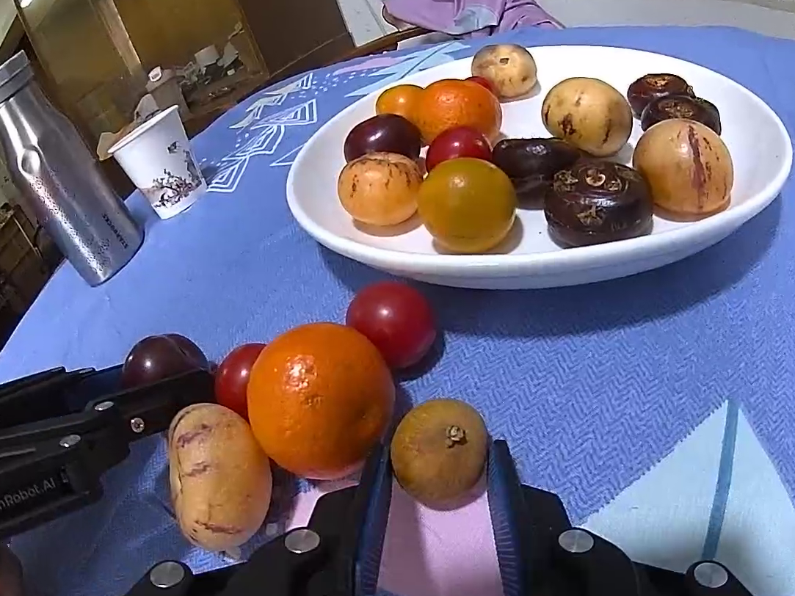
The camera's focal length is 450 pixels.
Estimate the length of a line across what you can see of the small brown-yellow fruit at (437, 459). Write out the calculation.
Physical size: about 3.1 cm
Endpoints: (432, 508), (445, 398)
Size in the image = sqrt((445 - 432)^2 + (508 - 398)^2) = 111 px
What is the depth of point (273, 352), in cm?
12.0
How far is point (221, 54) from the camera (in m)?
1.197
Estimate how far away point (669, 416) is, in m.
0.124
